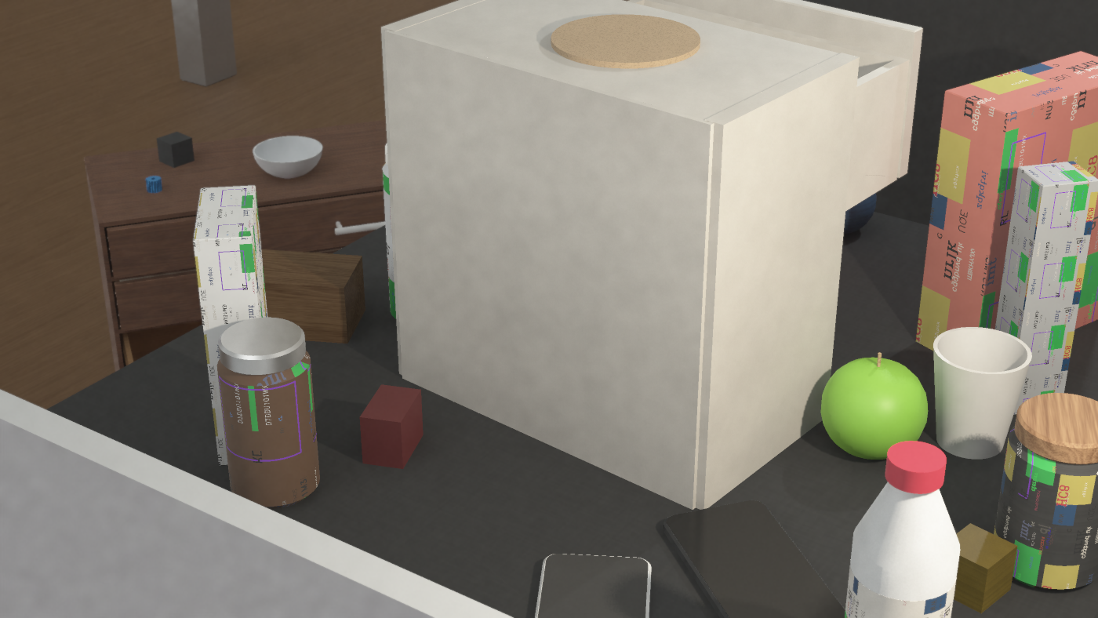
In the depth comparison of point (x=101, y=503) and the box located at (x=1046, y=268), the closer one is point (x=101, y=503).
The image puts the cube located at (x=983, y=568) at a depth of 1.001 m.
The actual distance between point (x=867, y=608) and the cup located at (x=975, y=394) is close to 0.308 m.
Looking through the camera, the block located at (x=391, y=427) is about 1.144 m away.
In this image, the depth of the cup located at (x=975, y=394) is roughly 1.135 m.
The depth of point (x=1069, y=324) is 1.192 m.
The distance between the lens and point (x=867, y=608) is 0.872 m.
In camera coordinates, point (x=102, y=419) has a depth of 1.218 m.
